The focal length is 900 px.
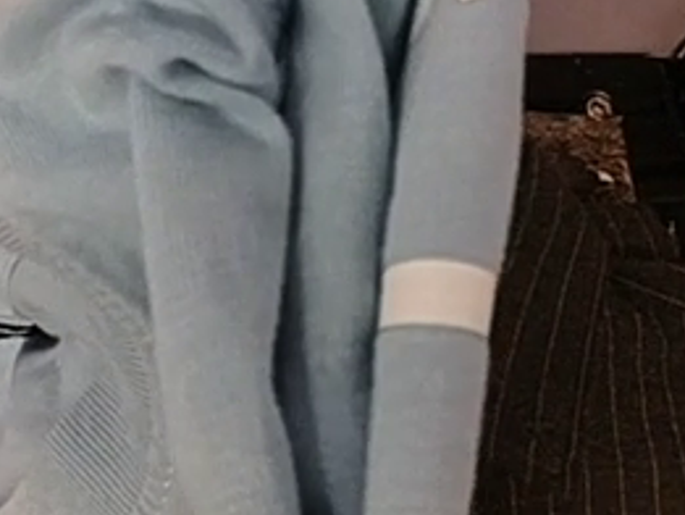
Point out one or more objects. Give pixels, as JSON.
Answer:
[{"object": "light blue T-shirt", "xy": [182, 350]}]

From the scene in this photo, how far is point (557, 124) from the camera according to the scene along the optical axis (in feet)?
1.09

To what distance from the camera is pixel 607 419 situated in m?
0.26

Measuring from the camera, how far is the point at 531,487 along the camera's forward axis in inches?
9.83

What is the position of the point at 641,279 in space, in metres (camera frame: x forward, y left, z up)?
(0.282, -0.097, -0.008)

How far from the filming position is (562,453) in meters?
0.26

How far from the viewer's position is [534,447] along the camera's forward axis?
253 millimetres

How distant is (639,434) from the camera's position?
0.859ft

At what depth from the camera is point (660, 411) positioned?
0.27m

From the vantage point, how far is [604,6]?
13.37 inches
